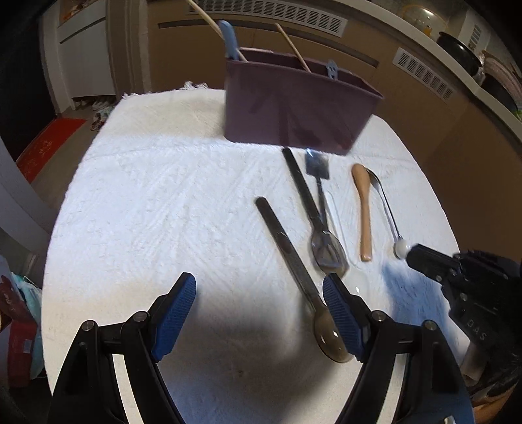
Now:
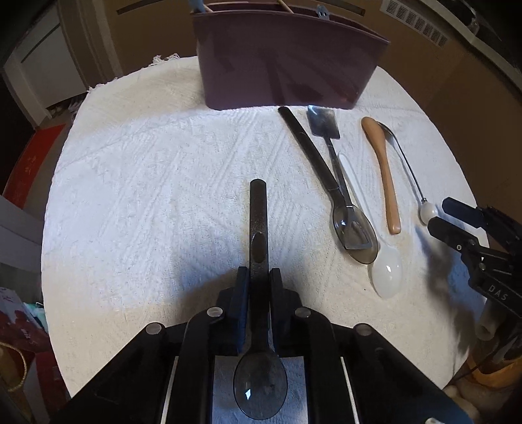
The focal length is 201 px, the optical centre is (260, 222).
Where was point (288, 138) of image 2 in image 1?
[286, 173]
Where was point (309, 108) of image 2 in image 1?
[307, 151]
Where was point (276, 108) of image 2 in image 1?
[281, 148]
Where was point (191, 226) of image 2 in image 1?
[197, 228]
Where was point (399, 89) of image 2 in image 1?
[396, 141]
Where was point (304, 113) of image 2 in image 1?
[303, 155]
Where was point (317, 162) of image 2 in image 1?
[305, 195]
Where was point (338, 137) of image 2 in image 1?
[327, 178]
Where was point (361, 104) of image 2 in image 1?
[354, 152]
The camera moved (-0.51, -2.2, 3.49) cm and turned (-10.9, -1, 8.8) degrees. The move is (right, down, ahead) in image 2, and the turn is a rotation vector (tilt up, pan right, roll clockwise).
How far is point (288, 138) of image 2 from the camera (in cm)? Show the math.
Match in image 1: (286, 173)
Lens distortion: too large to triangulate
Depth ≈ 17.1 cm
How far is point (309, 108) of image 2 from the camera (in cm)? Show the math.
Match in image 1: (307, 151)
Lens distortion: too large to triangulate
Depth ≈ 18.5 cm
